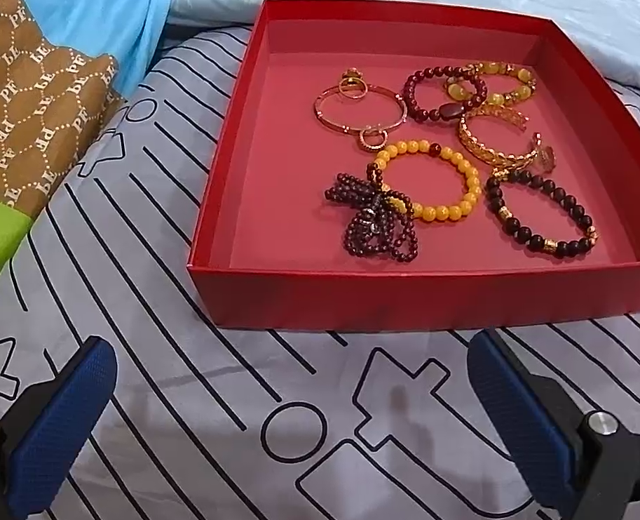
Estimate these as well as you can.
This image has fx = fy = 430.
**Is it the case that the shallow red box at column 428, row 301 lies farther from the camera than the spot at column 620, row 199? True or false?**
false

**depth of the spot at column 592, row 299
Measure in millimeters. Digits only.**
167

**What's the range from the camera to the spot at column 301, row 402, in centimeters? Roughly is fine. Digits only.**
17

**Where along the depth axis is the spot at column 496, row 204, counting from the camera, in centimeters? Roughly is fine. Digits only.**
22

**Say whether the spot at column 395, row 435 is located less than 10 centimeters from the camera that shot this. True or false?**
false

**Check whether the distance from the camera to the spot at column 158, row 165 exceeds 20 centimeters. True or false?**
true

